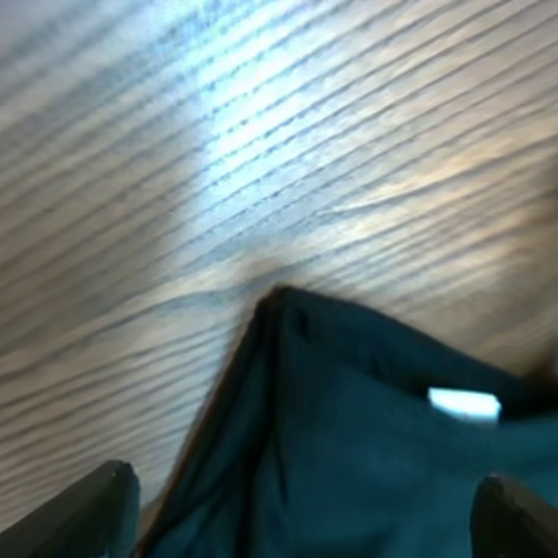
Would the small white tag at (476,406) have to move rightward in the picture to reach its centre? no
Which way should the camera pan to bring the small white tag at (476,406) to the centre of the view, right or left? right
